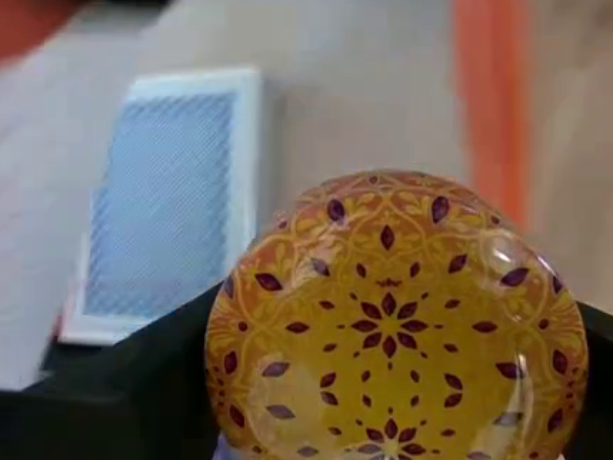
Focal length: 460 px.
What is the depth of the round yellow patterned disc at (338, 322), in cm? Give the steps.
True span ≈ 5.7 cm
Edge pixels: (207, 322), (582, 322)
Span in pixels = 582 - 207 = 375 px
Depth = focal length * true span / span in pixels = 460 * 5.7 / 375 = 7.0 cm
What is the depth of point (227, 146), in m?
0.166
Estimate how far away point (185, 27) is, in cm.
17.8
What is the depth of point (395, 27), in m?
0.160
